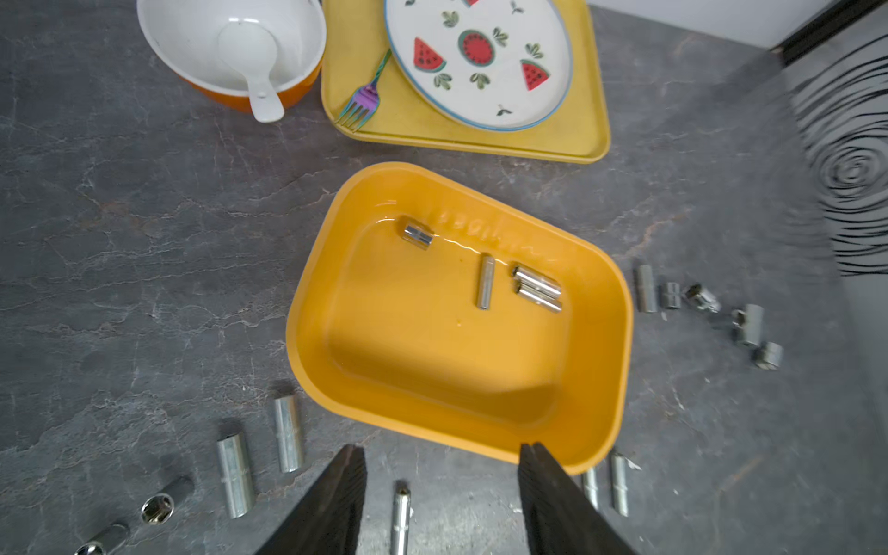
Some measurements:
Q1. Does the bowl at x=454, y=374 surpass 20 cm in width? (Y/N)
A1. N

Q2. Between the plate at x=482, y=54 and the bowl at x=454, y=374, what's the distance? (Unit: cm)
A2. 30.7 cm

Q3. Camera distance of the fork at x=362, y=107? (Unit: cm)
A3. 28.6 cm

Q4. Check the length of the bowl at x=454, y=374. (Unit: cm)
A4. 24.6 cm

